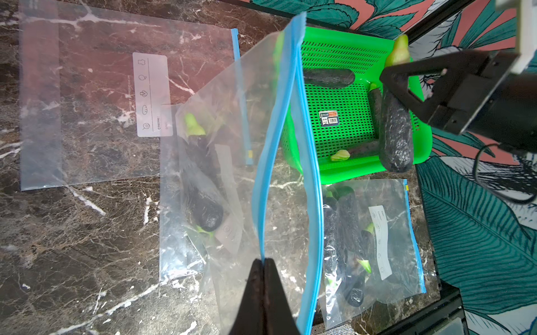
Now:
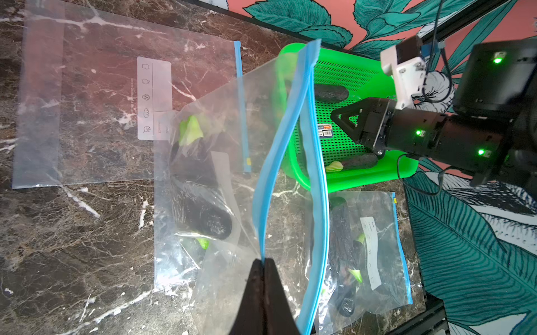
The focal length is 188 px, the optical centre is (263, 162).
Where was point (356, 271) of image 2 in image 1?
[364, 261]
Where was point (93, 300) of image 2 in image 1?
[104, 293]
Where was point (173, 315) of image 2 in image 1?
[181, 306]
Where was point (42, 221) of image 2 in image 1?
[51, 220]
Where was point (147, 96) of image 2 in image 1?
[144, 93]
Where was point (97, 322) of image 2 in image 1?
[109, 313]
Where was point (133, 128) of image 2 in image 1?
[133, 125]
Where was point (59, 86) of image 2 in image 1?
[57, 88]
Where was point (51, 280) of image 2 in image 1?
[64, 276]
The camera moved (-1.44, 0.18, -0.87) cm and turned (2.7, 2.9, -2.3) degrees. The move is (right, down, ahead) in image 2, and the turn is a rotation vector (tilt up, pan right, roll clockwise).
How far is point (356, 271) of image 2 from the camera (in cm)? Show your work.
In image 1: (364, 261)
Lens distortion: small, but non-square pixels can throw off triangulation
Depth ≈ 40.4 cm
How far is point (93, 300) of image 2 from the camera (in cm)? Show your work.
In image 1: (104, 293)
Lens distortion: small, but non-square pixels can throw off triangulation
Depth ≈ 25.3 cm
